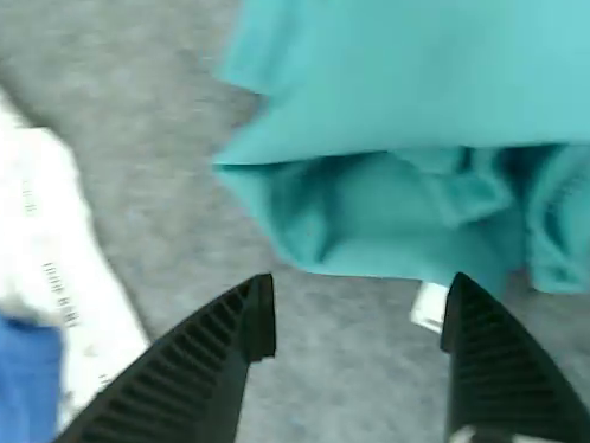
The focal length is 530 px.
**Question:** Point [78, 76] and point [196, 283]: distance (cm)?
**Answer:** 9.7 centimetres.

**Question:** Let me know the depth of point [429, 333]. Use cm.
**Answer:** 18.7 centimetres.

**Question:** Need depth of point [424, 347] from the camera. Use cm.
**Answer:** 18.8 centimetres.

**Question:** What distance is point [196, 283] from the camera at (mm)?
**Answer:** 207 millimetres.

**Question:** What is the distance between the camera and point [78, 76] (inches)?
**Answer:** 8.5 inches.

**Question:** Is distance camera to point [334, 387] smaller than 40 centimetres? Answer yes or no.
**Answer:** Yes.

